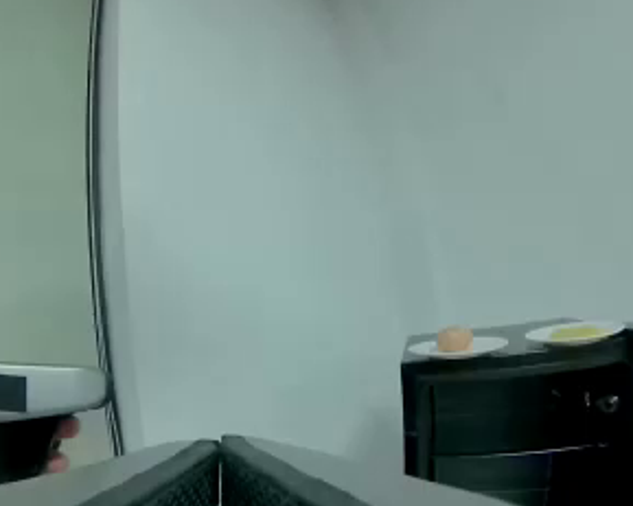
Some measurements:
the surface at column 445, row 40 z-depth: 46.2 inches.
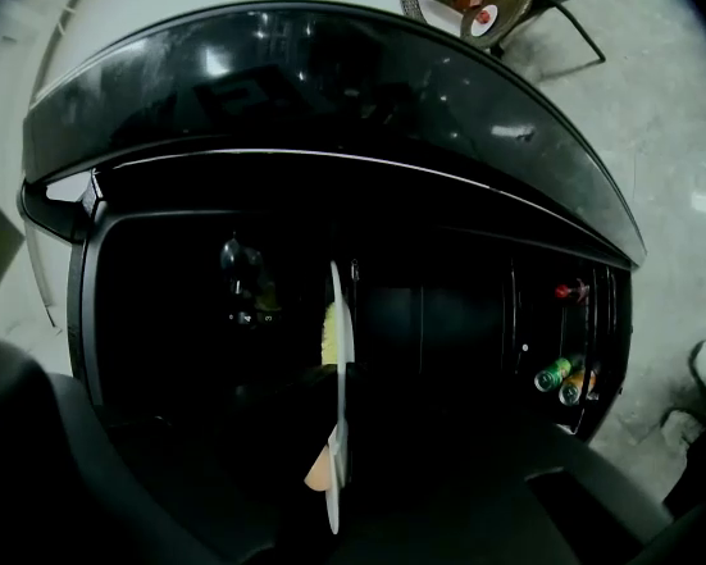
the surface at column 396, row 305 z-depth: 15.6 inches.
